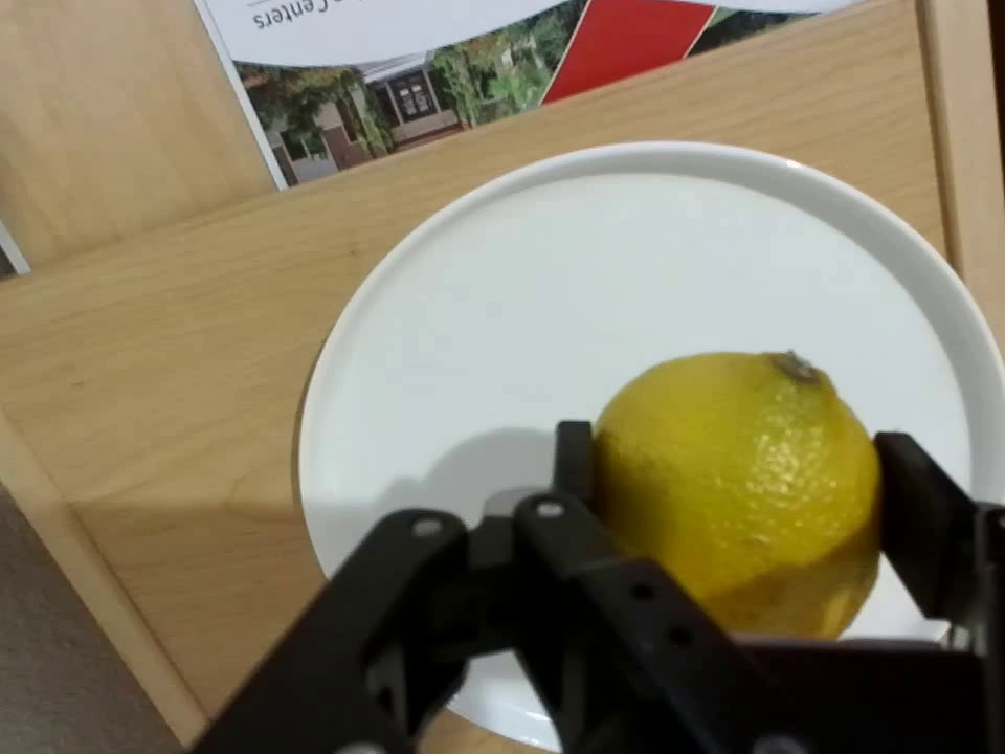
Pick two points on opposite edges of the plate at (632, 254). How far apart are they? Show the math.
True size ≈ 23.4 cm
Edge pixels: (312, 376), (975, 306)
Apparent size = √((975 − 312)² + (376 − 306)²) = 667 px
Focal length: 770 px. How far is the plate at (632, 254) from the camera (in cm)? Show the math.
Depth = focal length × true size ÷ apparent size = 770 × 23.4 ÷ 667 = 27.0 cm
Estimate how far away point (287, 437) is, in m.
0.314
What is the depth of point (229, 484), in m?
0.322
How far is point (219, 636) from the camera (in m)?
0.351
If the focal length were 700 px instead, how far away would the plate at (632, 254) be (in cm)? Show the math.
Depth = focal length × true size ÷ apparent size = 700 × 23.4 ÷ 667 = 24.6 cm
